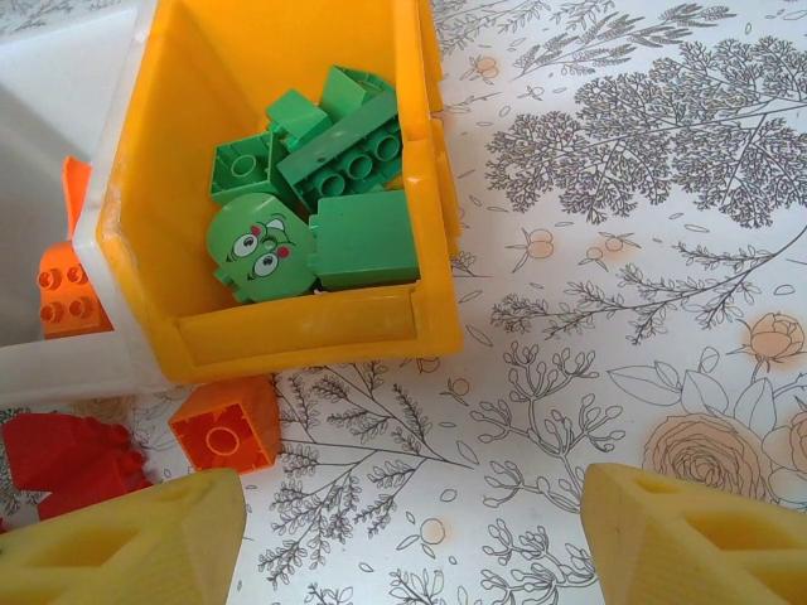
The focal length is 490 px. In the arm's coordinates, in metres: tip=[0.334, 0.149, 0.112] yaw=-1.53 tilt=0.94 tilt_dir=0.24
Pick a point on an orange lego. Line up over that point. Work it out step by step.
Orange lego: at (225, 425)
Where the gripper would land: (481, 518)
Error right in the image: about -0.094 m
Error up in the image: about 0.035 m
Image right, in the arm's axes = (cos(yaw), sin(yaw)) = (cos(-1.53), sin(-1.53)) = (0.041, -0.999)
Image up, in the arm's axes = (-sin(yaw), cos(yaw)) = (0.999, 0.041)
Move = error right * image right + error up * image up = -0.094 * (0.041, -0.999) + 0.035 * (0.999, 0.041) = (0.031, 0.095) m
Target = tip + move = (0.334, 0.149) + (0.031, 0.095) = (0.365, 0.244) m
Distance to move = sqrt(0.031^2 + 0.095^2) = 0.100 m
Lined up to begin with (within 0.02 m)? 0.100 >= 0.02, so no
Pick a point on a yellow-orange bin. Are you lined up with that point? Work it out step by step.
Yellow-orange bin: at (220, 59)
Where the gripper would land: (481, 518)
Error right in the image: about -0.105 m
Error up in the image: about 0.209 m
Image right, in the arm's axes = (cos(yaw), sin(yaw)) = (cos(-1.53), sin(-1.53)) = (0.041, -0.999)
Image up, in the arm's axes = (-sin(yaw), cos(yaw)) = (0.999, 0.041)
Move = error right * image right + error up * image up = -0.105 * (0.041, -0.999) + 0.209 * (0.999, 0.041) = (0.204, 0.113) m
Target = tip + move = (0.334, 0.149) + (0.204, 0.113) = (0.538, 0.262) m
Distance to move = sqrt(0.204^2 + 0.113^2) = 0.233 m
Lined up (within 0.02 m)? 0.233 >= 0.02, so no
